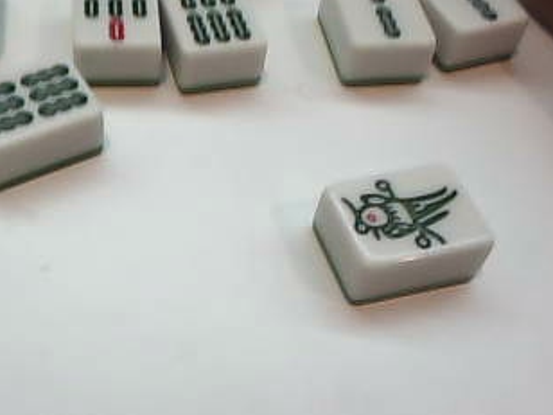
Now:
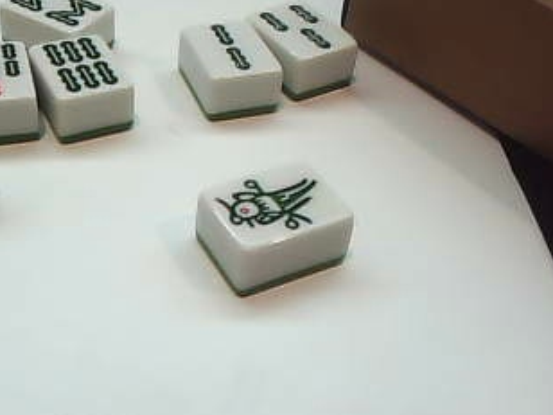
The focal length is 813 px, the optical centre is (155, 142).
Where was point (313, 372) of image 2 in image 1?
[419, 405]
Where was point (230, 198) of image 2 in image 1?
[358, 200]
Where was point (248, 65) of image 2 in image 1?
[398, 32]
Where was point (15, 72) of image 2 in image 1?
[142, 13]
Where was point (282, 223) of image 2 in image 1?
[412, 239]
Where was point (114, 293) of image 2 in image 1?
[218, 280]
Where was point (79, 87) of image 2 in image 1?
[208, 39]
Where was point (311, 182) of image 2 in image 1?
[451, 192]
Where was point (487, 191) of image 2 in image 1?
out of view
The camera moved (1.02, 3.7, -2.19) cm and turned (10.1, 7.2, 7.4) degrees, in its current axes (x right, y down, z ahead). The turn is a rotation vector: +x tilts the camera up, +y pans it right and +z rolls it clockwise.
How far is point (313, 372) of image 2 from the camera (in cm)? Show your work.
In image 1: (419, 405)
Lens distortion: small
Corrected for the turn = (419, 405) rotated by (-10.1, -7.2, -7.4) degrees = (366, 529)
Disparity in y = 529 - 372 = 157 px
Pixels from centre = 529 - 142 = 387 px
Depth = (focal length · move down - pixels from centre · move ahead) / disparity = (813 · 3.7 - 387 · (-2.19)) / 157 = (3008.1 - (-847.53)) / 157 = 3855.63 / 157 = 24.6 cm
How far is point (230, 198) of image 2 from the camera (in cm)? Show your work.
In image 1: (358, 200)
Lens distortion: small
Corrected for the turn = (358, 200) rotated by (-10.1, -7.2, -7.4) degrees = (271, 324)
Disparity in y = 324 - 198 = 126 px
Pixels from centre = 324 - 142 = 182 px
Depth = (focal length · move down - pixels from centre · move ahead) / disparity = (813 · 3.7 - 182 · (-2.19)) / 126 = (3008.1 - (-398.58)) / 126 = 3406.68 / 126 = 27.0 cm
